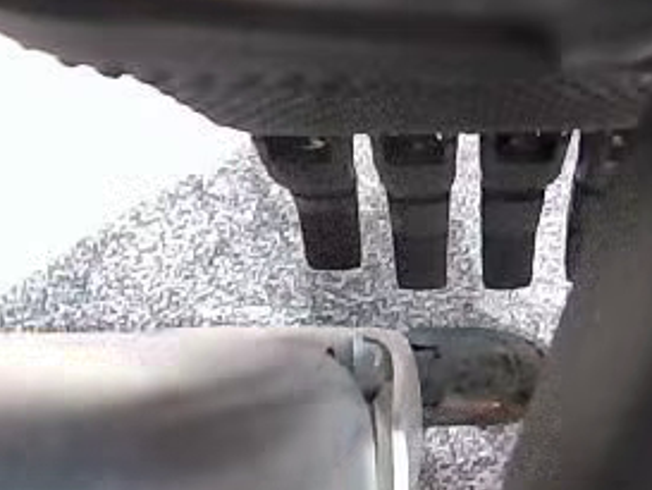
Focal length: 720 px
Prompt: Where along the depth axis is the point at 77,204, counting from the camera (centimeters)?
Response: about 50.8 centimeters

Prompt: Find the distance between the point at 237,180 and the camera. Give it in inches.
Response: about 19.7 inches

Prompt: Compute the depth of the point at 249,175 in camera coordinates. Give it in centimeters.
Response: about 50.1 centimeters

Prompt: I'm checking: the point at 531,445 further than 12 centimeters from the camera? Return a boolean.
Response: false

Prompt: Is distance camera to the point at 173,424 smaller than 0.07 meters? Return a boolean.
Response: false

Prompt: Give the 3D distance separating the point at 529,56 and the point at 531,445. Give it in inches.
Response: about 1.5 inches

